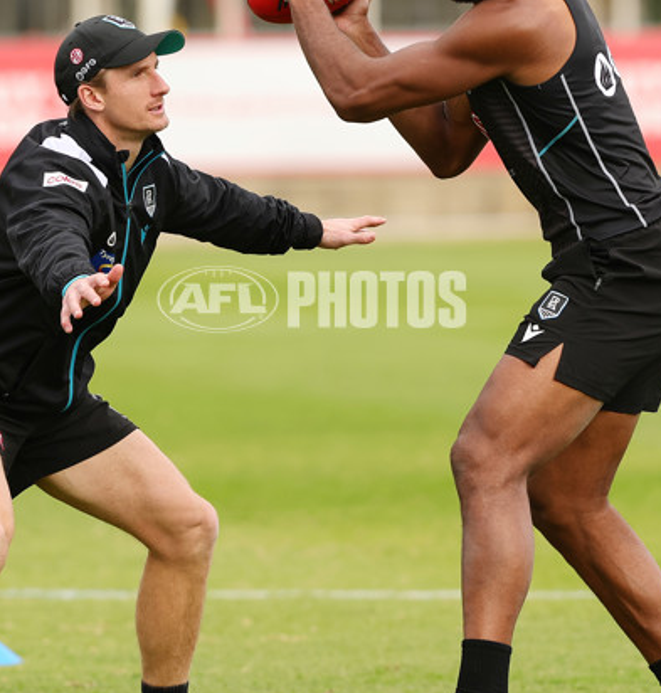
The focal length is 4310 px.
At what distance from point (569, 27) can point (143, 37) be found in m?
1.45

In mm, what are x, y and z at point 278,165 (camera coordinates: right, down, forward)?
(-646, -2241, 53383)

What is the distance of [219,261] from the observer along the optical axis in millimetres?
44208

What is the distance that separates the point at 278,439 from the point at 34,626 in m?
9.63

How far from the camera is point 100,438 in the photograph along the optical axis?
12626 mm

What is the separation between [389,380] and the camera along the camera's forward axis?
31.8 meters

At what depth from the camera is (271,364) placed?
3394cm

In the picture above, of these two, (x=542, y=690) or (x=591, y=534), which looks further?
(x=542, y=690)

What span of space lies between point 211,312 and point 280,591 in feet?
10.3

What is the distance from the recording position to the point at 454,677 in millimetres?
15304

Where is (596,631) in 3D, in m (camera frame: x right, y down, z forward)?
(1.05, 1.13, 17.10)

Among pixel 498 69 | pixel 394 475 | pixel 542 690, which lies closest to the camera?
pixel 498 69

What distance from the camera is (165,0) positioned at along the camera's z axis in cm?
6606

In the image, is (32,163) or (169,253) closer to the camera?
(32,163)

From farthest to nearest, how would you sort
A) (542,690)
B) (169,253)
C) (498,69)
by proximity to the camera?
1. (169,253)
2. (542,690)
3. (498,69)

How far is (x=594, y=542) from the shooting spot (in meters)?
12.3

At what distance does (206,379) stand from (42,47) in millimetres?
21945

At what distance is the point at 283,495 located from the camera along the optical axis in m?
23.7

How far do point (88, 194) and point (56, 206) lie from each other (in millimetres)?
227

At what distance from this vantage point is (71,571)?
2002 centimetres

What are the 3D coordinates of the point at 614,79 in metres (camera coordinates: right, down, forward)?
(0.80, -0.75, 12.08)

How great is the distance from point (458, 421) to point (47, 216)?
1658cm
